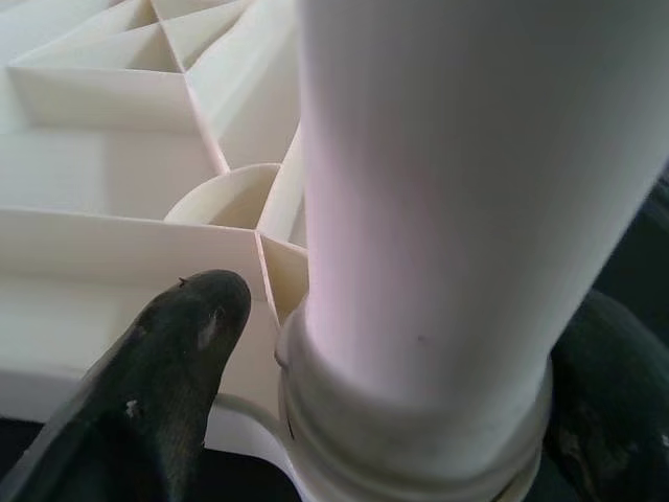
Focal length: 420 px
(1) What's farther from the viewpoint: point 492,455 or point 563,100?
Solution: point 492,455
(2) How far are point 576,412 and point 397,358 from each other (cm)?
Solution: 3.1 cm
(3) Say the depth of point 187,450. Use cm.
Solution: 6.3 cm
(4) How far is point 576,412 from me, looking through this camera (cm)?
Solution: 6.2 cm
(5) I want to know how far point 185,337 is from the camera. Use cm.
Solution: 6.8 cm
